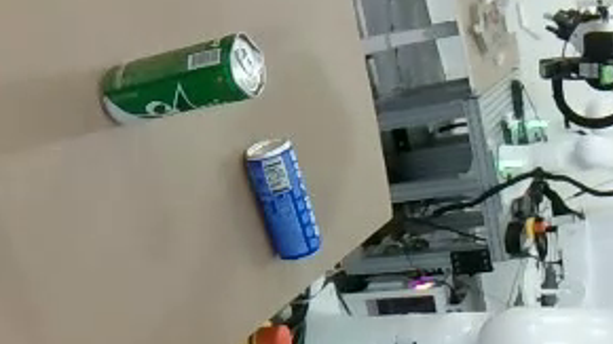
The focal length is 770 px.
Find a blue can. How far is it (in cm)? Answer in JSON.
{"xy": [269, 161], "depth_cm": 80.9}
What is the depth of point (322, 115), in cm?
102.1
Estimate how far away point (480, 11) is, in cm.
268.6
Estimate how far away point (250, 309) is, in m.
0.823
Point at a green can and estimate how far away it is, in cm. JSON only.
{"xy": [214, 72], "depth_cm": 56.8}
